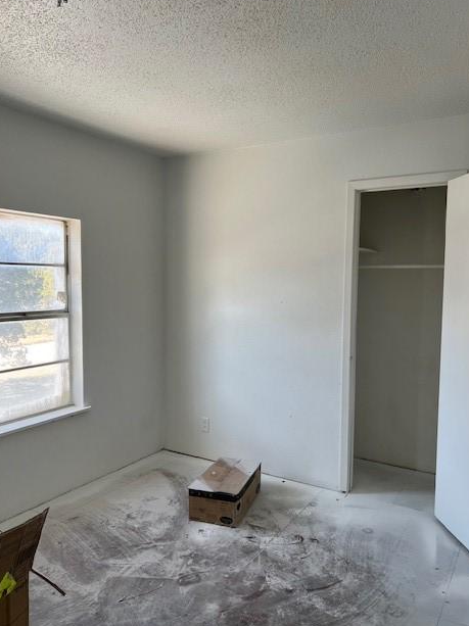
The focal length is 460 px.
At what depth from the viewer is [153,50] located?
204 cm

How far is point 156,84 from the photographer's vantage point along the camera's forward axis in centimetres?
242

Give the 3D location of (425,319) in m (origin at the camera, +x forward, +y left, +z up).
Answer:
(3.62, -1.52, -0.05)

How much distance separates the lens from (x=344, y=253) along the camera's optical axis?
3.23m

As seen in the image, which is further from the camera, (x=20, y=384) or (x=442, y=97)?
(x=20, y=384)

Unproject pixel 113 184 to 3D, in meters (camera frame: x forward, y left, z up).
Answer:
(3.50, 0.93, 0.99)

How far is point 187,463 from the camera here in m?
3.86

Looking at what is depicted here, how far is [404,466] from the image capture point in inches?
147

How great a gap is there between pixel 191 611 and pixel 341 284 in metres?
2.18

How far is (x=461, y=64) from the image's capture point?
2150 mm

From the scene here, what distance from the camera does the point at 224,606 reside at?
213cm

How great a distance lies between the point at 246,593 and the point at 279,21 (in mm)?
2550

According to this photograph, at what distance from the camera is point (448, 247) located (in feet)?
9.10

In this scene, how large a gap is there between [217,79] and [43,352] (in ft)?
6.93

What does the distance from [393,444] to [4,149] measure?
3.57 metres

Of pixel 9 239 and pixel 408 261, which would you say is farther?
pixel 408 261

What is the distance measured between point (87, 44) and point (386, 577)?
2.94 metres

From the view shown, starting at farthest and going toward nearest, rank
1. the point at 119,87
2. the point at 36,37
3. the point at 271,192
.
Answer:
the point at 271,192 → the point at 119,87 → the point at 36,37

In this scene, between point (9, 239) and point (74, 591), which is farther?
point (9, 239)

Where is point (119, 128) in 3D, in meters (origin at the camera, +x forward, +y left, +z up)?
(3.16, 0.80, 1.28)

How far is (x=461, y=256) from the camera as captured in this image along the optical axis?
263cm

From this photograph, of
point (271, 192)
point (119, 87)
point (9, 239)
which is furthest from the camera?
point (271, 192)

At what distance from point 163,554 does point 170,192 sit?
2.80 meters
